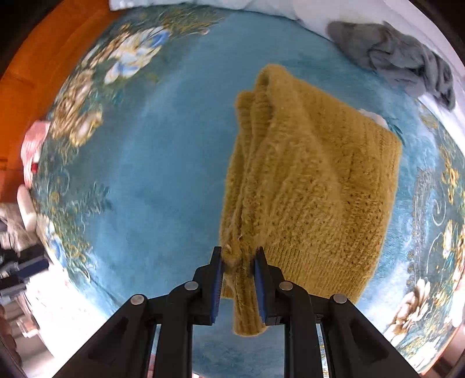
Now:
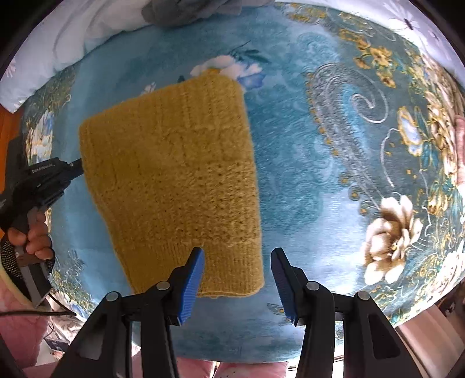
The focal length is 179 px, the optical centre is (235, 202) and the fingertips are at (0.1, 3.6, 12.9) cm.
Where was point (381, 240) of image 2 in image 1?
[406, 309]
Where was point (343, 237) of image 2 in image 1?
[391, 297]
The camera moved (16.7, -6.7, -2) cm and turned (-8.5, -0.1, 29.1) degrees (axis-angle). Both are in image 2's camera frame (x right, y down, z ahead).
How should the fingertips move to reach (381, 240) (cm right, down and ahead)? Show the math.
Same point in image 1: (406, 309)
Lens distortion: too large to triangulate
Depth by eye ≈ 20.6 cm
Right of the camera ≈ 22.9 cm
Down from the camera ≈ 6.1 cm
From the fingertips = (right, down, depth) − fingertips = (22.9, 6.1, 20.6) − (0.1, 3.6, 12.9) = (22.8, 2.5, 7.7) cm
Between the fingers? no
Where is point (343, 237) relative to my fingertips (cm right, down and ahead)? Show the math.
Same point in image 1: (391, 297)
Lens distortion: too large to triangulate
Depth by eye ≈ 22.6 cm
Right of the camera ≈ 16.0 cm
Down from the camera ≈ 5.3 cm
From the fingertips = (right, down, depth) − fingertips = (16.0, 5.3, 22.6) − (0.1, 3.6, 12.9) = (15.9, 1.7, 9.7) cm
Between the fingers? no
